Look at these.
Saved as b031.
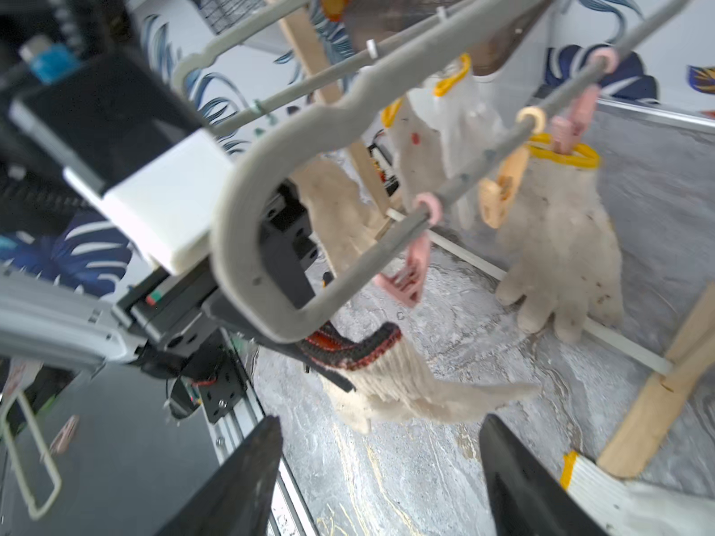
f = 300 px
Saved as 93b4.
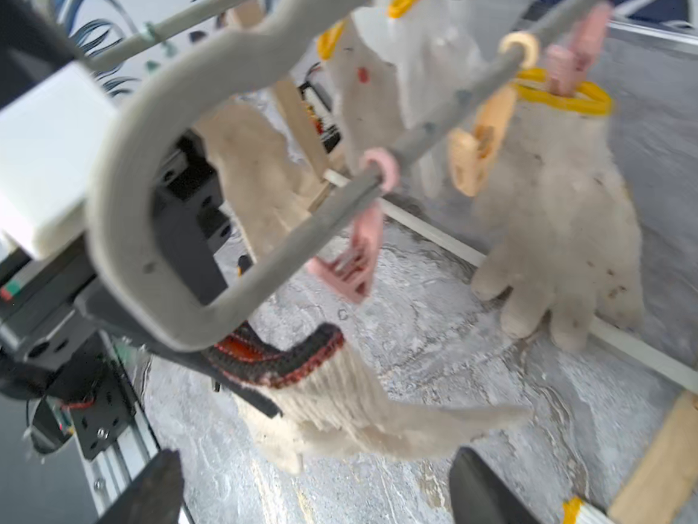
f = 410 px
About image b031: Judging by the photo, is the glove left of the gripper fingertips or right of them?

right

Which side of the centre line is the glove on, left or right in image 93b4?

right

